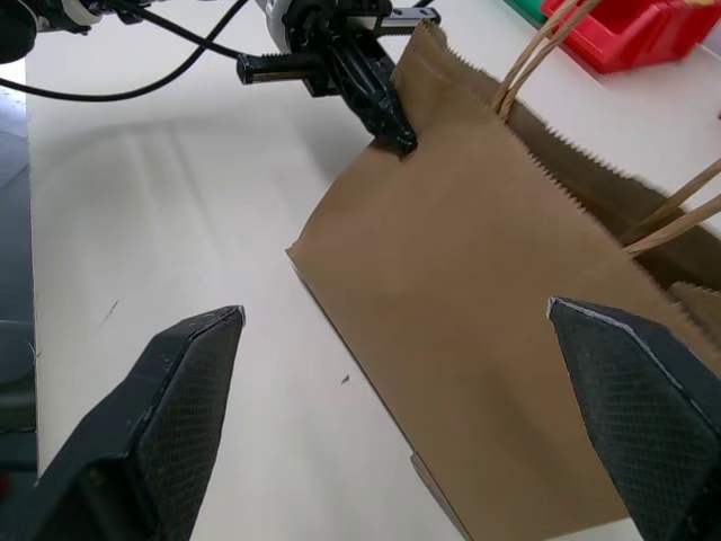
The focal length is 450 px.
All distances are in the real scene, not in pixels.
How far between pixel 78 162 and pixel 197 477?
12.29 inches

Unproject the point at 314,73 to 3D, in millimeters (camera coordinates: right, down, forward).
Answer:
(-24, -116, 261)

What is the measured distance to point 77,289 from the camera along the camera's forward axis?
266 millimetres

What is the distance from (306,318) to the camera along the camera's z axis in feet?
0.902

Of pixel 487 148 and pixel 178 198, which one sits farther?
pixel 178 198

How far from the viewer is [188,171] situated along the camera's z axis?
0.322 meters

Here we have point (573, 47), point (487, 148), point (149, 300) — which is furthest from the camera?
point (573, 47)

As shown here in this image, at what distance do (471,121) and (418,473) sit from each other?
0.589 feet

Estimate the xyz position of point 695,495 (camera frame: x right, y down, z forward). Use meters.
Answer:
(0.047, 0.031, 0.061)

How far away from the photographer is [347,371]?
26.0 centimetres

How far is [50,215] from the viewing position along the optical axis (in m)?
0.288

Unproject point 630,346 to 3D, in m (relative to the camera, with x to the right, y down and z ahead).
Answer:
(0.046, 0.013, 0.073)

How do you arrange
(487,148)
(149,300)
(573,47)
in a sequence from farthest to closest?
(573,47)
(149,300)
(487,148)

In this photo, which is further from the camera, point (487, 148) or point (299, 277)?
point (299, 277)

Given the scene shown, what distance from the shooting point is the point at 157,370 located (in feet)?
0.225

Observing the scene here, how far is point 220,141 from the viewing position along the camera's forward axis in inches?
13.39

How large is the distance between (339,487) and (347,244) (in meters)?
0.130

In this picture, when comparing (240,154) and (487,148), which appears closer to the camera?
(487,148)

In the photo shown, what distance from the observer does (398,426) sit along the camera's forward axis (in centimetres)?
24.5

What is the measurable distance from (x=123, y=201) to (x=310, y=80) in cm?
15.1

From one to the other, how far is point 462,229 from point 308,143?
0.622 ft

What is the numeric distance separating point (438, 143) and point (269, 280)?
0.136 meters

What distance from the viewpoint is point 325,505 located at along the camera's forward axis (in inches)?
8.68
